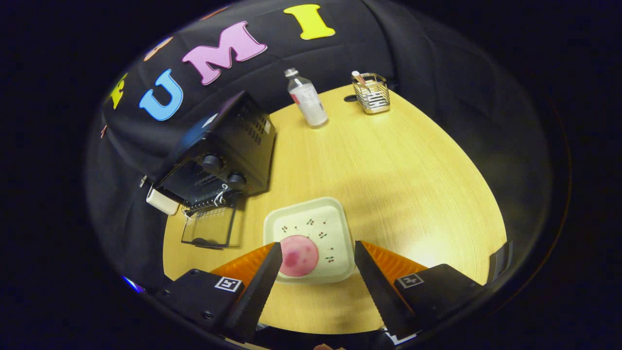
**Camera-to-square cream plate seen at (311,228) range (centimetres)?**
24.6

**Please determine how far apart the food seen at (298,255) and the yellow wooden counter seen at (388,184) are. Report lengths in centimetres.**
19.3

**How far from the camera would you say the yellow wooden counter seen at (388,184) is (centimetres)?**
23.8

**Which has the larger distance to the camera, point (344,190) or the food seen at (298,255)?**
point (344,190)

